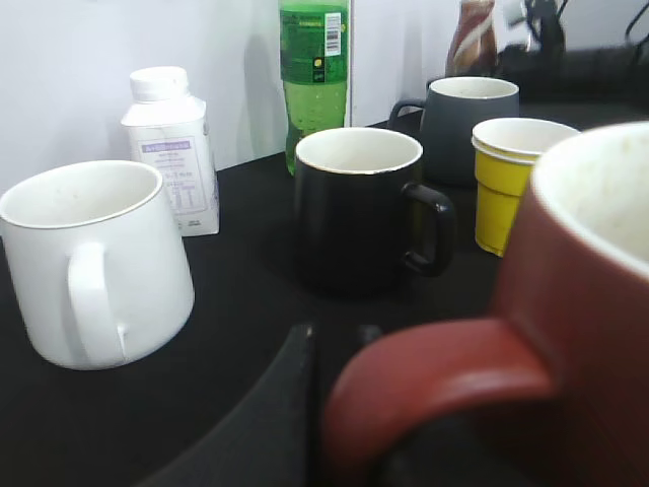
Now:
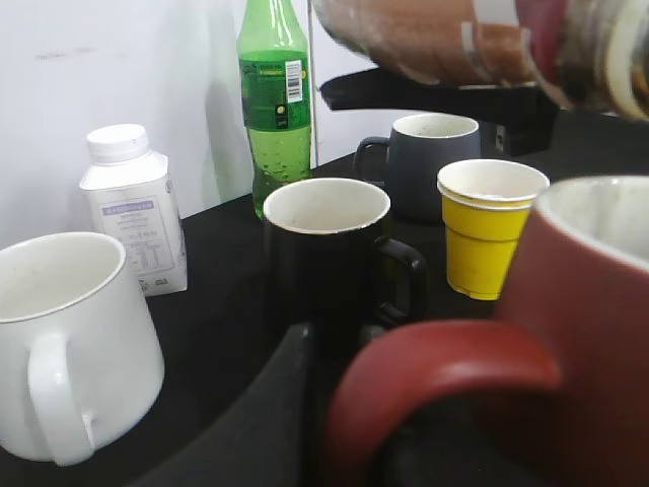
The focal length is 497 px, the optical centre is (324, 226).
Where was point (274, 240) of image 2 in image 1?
[305, 183]
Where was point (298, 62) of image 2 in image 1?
[338, 15]
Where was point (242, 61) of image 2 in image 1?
[283, 12]
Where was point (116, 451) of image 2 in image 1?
[145, 366]
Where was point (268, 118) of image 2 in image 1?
[305, 71]
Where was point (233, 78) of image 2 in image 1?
[273, 34]
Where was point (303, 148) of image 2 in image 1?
[338, 105]
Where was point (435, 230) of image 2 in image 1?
[466, 194]
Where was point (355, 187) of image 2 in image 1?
[387, 136]
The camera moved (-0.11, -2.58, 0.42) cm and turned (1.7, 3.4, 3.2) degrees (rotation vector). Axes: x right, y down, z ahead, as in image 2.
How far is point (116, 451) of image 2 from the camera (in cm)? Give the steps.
Same point in image 1: (145, 366)
Lens distortion: small
Corrected for the turn = (145, 366) rotated by (-1.7, -3.4, -3.2) degrees = (118, 397)
Disparity in y = 397 - 451 = -54 px
Pixels from centre = 397 - 226 = 171 px
Depth = (focal length · move down - pixels from centre · move ahead) / disparity = (497 · (-2.58) - 171 · 0.42) / (-54) = (-1282.26 - 71.82) / (-54) = -1354.08 / (-54) = 25.1 cm
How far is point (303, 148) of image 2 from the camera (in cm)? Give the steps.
Same point in image 1: (338, 105)
Lens distortion: small
Corrected for the turn = (338, 105) rotated by (-1.7, -3.4, -3.2) degrees = (302, 121)
Disparity in y = 121 - 148 = -27 px
Pixels from centre = 121 - 226 = -105 px
Depth = (focal length · move down - pixels from centre · move ahead) / disparity = (497 · (-2.58) - (-105) · 0.42) / (-27) = (-1282.26 - (-44.1)) / (-27) = -1238.16 / (-27) = 45.9 cm
